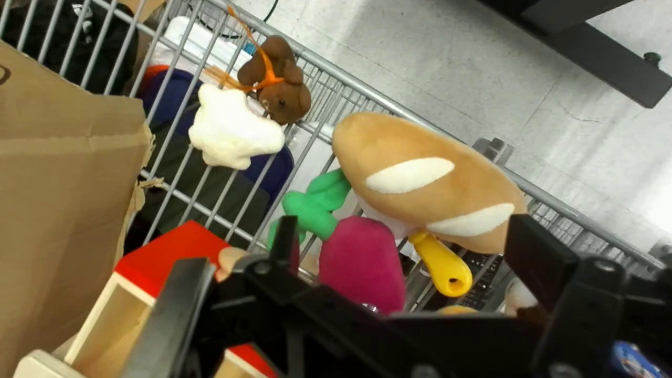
### Point 123,334 further away than point 397,156?
Yes.

### Point 399,189 or point 546,157, farther from camera?
Point 546,157.

### Which one is farther, camera-wise: point 129,301 or point 651,314?
Point 129,301.

### In this picture, how far from the camera is point 336,244?
26.8 cm.

### Checking: how far is point 129,301 from point 651,314?
29.1 cm.

